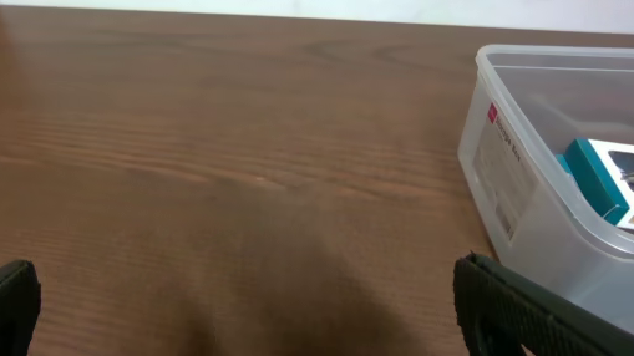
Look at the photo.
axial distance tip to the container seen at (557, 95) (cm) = 23.7
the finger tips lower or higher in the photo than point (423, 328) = higher
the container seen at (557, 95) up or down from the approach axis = down
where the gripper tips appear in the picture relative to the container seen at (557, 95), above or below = below
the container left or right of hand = right
